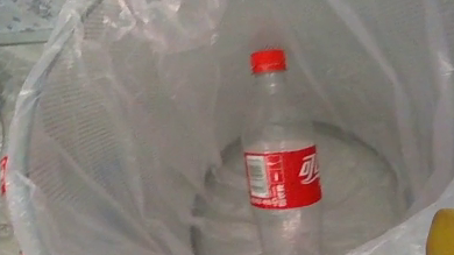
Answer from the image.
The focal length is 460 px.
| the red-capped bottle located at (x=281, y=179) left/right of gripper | right |
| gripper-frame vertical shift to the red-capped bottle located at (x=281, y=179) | 16.8 cm down |
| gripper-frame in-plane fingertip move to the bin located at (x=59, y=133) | 8.3 cm left, 7.9 cm down |
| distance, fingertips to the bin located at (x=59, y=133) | 19.2 cm |
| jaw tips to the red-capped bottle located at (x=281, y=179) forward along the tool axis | 22.1 cm |
